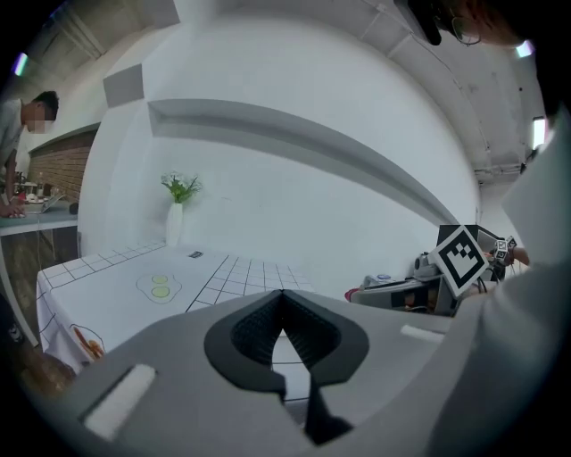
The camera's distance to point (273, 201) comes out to six hundred seventy-six millimetres.
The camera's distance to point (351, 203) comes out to seven hundred sixty-five millimetres.
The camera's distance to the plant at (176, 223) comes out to five hundred twenty-three millimetres.
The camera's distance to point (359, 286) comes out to eight hundred forty-seven millimetres.
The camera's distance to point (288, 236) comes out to seven hundred eight millimetres.
